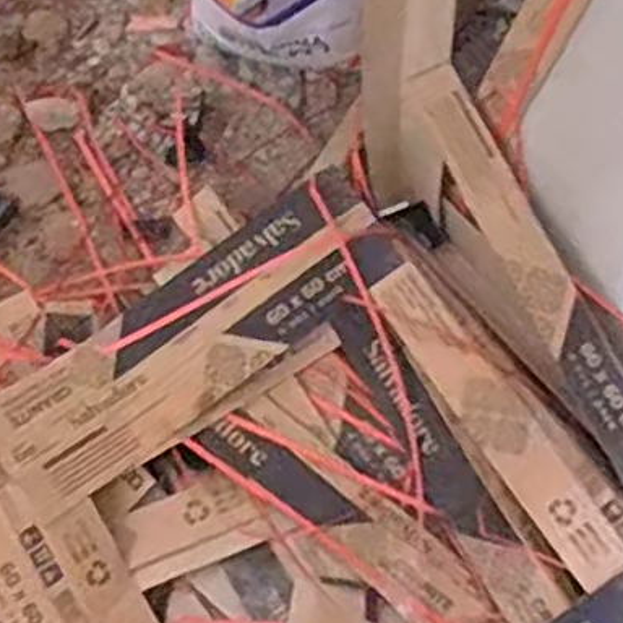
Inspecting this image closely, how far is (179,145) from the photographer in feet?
4.973

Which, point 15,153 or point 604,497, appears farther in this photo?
point 15,153

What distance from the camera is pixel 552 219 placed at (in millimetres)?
1252

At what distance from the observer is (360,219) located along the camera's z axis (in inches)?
52.83

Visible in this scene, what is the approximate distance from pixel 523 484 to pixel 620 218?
35.2 centimetres

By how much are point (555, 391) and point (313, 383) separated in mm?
314

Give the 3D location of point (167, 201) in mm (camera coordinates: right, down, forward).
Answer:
(-221, -168, 1495)

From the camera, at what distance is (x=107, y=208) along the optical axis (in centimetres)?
148.6

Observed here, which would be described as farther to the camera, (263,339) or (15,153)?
(15,153)

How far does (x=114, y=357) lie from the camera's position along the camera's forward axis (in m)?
1.286

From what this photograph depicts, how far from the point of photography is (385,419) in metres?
1.323

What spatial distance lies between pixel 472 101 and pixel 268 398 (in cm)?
47.5

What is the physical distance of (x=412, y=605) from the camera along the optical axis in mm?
1245

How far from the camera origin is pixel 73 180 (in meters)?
1.506

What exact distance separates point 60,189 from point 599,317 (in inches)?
32.13

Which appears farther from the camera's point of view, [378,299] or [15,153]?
[15,153]

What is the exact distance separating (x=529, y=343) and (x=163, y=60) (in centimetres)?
76.2

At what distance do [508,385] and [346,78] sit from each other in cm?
54.9

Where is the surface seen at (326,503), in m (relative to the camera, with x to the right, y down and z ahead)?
(0.020, 0.251, 1.307)

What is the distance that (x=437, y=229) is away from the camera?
132.9 cm

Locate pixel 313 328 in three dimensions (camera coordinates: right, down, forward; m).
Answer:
(0.003, 0.022, 1.323)
